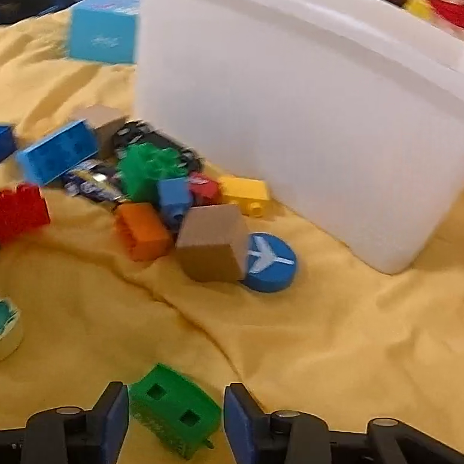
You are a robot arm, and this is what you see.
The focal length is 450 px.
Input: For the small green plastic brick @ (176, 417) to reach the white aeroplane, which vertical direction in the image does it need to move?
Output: up
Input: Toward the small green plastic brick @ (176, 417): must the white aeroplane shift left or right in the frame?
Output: left
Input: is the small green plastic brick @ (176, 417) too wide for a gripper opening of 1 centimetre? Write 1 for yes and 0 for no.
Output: 1
